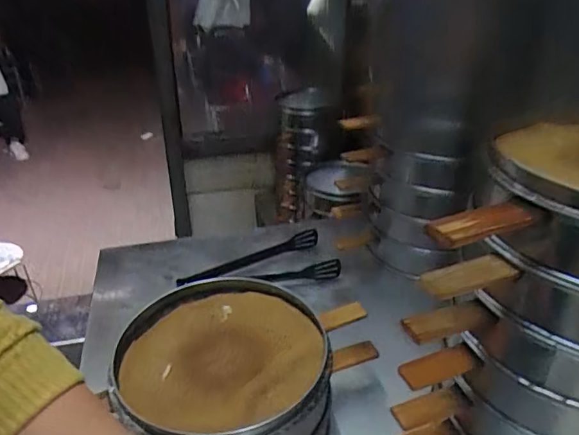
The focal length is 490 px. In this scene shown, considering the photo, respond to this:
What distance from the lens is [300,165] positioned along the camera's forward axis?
64.69 inches

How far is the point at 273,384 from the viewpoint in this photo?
20.04 inches

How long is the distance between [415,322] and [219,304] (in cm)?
26.9

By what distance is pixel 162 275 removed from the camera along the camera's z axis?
887 millimetres

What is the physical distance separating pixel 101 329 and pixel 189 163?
0.895 metres

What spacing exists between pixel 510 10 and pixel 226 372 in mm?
454

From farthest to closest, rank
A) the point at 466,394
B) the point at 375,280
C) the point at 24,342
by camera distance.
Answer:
the point at 375,280 > the point at 466,394 > the point at 24,342

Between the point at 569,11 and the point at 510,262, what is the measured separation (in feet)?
0.951

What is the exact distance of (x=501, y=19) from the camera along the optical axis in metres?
0.458

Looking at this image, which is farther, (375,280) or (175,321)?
(375,280)

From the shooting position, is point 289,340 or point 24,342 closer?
point 24,342

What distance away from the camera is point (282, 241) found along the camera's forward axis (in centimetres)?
93.5

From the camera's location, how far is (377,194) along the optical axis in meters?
0.856

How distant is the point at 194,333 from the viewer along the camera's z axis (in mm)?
591

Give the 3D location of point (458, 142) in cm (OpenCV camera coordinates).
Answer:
(24.0, -10.7, 69.2)

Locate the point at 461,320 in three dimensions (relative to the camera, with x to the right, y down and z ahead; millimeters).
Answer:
(157, 94, 444)

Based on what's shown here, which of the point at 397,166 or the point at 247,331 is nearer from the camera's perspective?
the point at 247,331

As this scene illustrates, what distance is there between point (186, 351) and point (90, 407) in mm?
221

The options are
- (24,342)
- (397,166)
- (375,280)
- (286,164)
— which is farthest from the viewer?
(286,164)

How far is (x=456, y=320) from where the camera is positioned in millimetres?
442

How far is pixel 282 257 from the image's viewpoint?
902 mm

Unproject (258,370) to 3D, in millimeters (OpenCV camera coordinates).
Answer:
(-34, 167, 533)

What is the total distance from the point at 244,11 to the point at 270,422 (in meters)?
1.241
